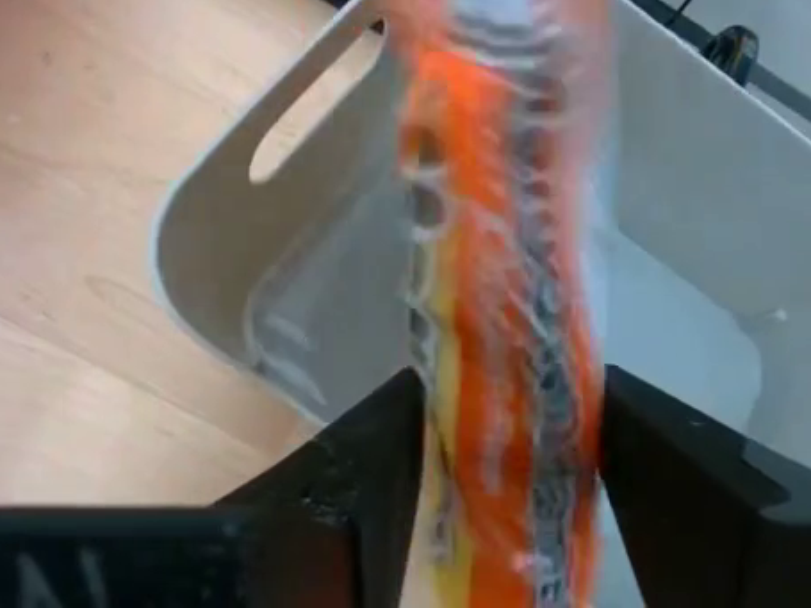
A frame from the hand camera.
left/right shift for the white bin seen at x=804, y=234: right: 9.8 centimeters
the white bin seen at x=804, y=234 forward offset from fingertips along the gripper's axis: 7.4 centimeters
